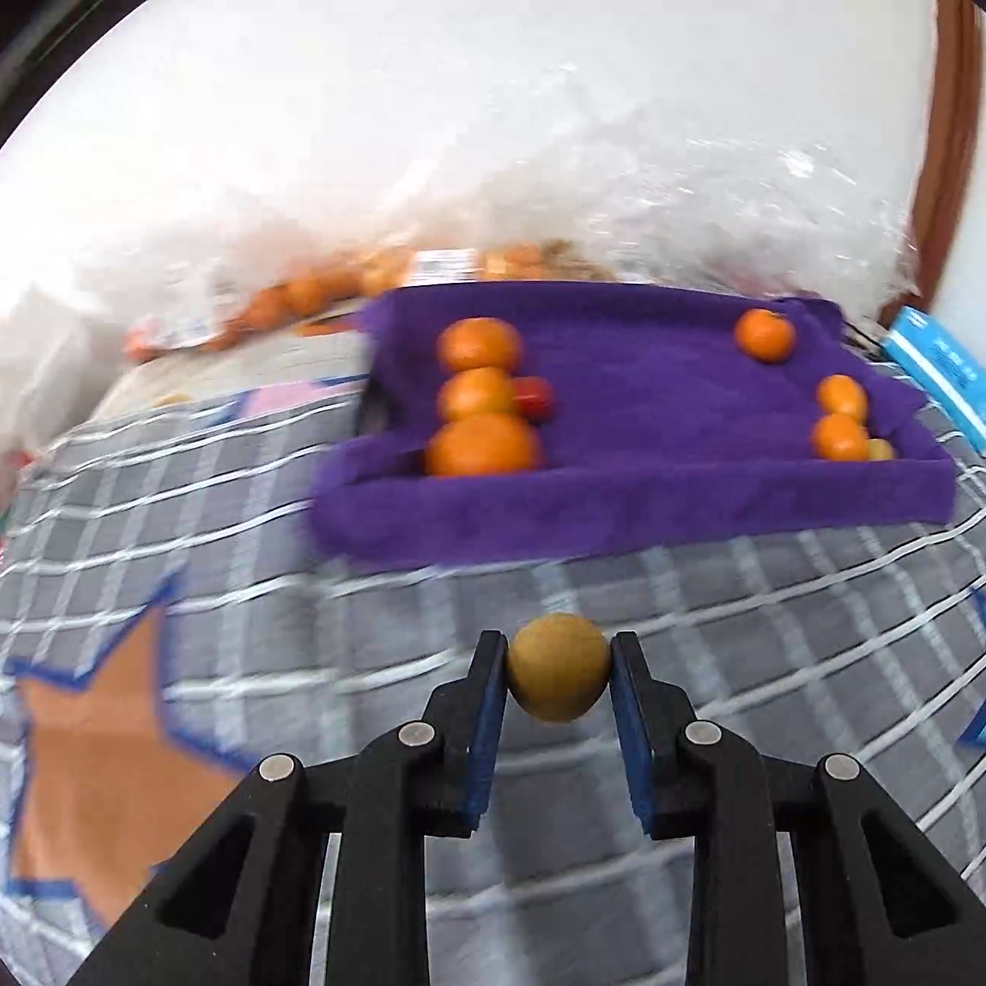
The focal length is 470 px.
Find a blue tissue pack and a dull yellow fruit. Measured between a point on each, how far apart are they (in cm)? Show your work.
Blue tissue pack: pixel (925, 364), depth: about 31.4 cm
Dull yellow fruit: pixel (558, 662), depth: about 10.5 cm
Offset across the image: about 38.8 cm
Depth offset = 31.4 - 10.5 = 20.9 cm
Distance = sqrt(offset across the image^2 + depth offset^2) = sqrt(38.8^2 + 20.9^2) = 44.1 cm
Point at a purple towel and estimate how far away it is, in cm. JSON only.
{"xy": [672, 440], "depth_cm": 23.3}
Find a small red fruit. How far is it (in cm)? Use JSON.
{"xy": [533, 391], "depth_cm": 22.2}
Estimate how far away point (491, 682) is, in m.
0.094
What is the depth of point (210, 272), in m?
0.229
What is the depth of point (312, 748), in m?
0.119
